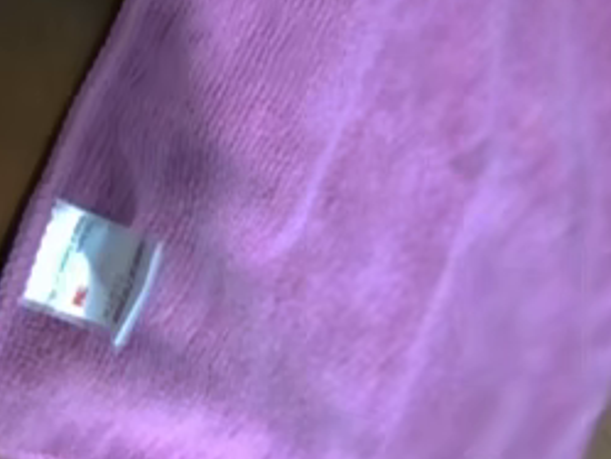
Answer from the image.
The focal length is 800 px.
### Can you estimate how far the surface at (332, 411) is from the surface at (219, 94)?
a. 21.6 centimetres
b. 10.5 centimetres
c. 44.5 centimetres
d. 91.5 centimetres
b

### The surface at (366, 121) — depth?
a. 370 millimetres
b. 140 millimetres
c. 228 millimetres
c

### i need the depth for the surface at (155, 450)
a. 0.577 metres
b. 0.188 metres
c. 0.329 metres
b

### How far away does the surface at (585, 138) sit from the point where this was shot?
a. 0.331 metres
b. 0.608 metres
a

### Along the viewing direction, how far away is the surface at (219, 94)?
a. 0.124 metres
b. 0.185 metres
b

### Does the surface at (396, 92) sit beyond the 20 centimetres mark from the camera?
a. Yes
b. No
a

